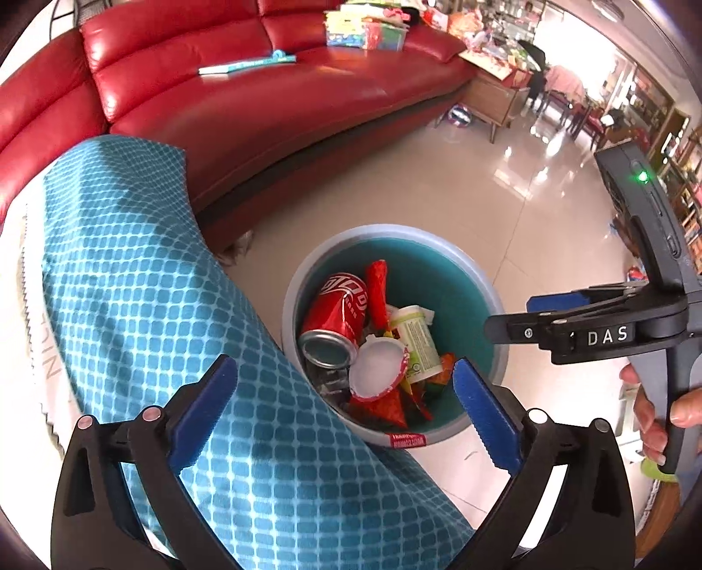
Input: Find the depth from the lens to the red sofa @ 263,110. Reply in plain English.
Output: Around 19.4 in.
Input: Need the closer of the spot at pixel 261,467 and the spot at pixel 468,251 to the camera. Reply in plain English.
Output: Looks like the spot at pixel 261,467.
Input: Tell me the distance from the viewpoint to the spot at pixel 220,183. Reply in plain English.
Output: Close to 18.0 in.
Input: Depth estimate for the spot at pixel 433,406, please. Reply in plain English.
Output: It's about 11.5 in away.
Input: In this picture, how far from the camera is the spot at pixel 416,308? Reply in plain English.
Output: Somewhere near 12.4 in.
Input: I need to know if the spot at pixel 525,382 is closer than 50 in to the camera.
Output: Yep.
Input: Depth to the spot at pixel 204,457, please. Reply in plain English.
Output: Roughly 4.4 in.
